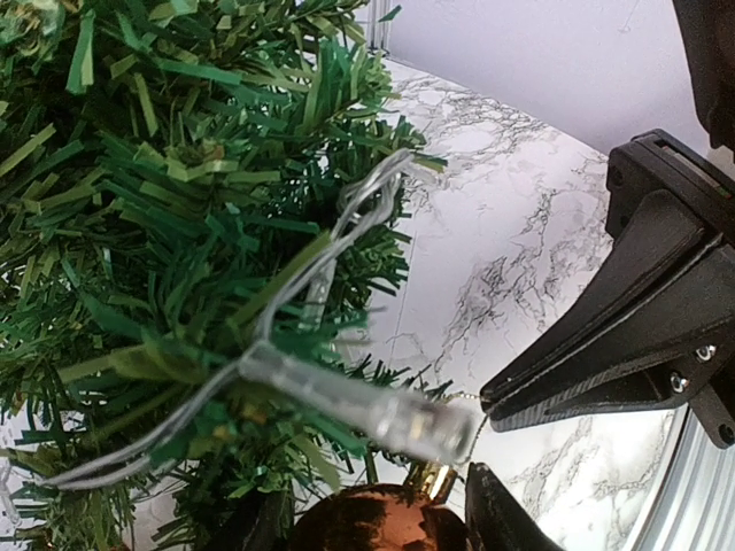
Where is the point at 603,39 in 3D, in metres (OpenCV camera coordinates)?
(0.340, -0.362, 0.428)

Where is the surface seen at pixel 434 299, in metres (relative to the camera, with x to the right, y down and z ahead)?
(0.049, 0.013, 0.317)

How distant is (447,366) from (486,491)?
0.21 meters

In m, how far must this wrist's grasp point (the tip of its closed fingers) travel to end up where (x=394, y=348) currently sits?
0.20

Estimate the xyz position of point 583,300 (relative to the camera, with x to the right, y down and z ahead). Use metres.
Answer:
(0.054, 0.004, 0.091)

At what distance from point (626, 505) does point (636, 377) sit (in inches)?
7.87

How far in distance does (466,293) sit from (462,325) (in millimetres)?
32

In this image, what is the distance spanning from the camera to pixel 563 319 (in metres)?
0.09

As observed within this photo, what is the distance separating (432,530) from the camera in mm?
73

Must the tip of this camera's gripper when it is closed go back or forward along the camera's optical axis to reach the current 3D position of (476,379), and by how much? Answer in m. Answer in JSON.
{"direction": "forward", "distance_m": 0.183}

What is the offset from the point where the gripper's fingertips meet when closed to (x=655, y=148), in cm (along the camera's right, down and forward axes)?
(9.2, -9.8, 0.7)

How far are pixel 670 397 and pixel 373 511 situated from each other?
0.324 ft

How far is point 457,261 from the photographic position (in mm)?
342

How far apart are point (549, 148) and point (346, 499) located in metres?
0.52

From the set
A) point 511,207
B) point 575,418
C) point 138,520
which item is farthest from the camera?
point 511,207

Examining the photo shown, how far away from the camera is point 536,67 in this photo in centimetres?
53.3

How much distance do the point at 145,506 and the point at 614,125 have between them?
0.73 meters

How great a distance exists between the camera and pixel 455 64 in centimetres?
63.8

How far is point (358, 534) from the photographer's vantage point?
0.07m

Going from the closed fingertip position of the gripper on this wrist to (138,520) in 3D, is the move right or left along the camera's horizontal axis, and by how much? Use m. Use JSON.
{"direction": "left", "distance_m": 0.163}

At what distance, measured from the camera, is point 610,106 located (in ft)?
1.59

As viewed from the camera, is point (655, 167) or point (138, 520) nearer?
point (655, 167)

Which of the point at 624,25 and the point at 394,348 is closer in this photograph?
the point at 394,348

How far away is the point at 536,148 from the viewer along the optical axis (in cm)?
46.6

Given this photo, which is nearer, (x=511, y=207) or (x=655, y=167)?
(x=655, y=167)

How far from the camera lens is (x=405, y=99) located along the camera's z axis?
522mm

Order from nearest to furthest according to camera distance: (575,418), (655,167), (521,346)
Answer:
(655,167) < (575,418) < (521,346)
